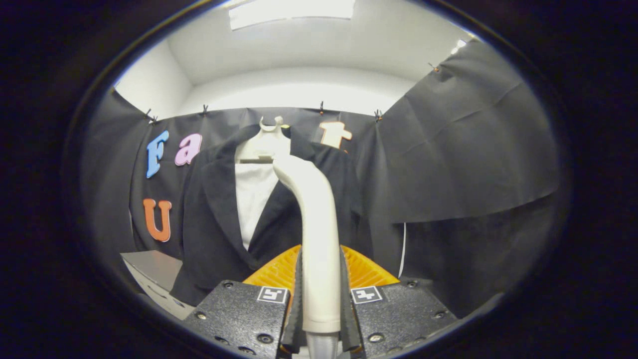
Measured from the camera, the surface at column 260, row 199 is 27.1 centimeters away.
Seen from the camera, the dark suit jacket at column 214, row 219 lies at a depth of 23.4 centimeters.
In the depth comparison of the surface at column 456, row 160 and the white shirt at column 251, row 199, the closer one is the white shirt at column 251, row 199.
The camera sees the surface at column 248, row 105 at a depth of 88.4 centimeters.
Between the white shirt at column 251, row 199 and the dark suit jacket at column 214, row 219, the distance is 8.7 centimeters.
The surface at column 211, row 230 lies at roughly 22.6 centimeters from the camera.
